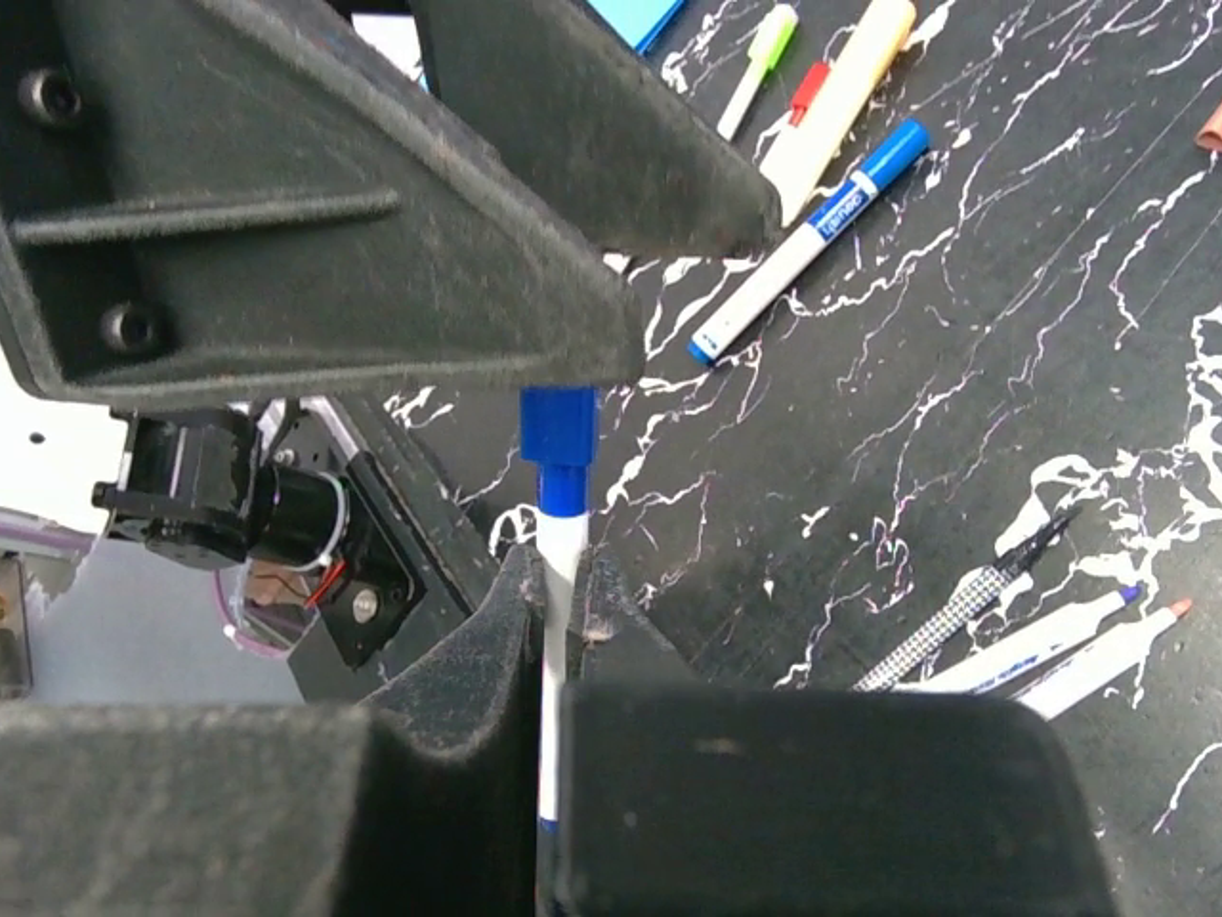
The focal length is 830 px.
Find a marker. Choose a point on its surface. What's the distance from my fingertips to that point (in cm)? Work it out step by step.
Where the fingertips would meet: pixel (566, 565), depth ≈ 14.9 cm
Marker: pixel (904, 144), depth ≈ 36.8 cm
Ahead = object depth - fingertip depth = 36.8 - 14.9 = 21.9 cm
Right of the fingertips ≈ 13.9 cm
Down from the fingertips ≈ -16.2 cm
Distance = √(ahead² + right² + down²) = √(21.9² + 13.9² + (-16.2)²) = 30.6 cm
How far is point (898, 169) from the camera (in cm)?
37.2
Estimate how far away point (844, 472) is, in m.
0.357
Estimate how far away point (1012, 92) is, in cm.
36.2
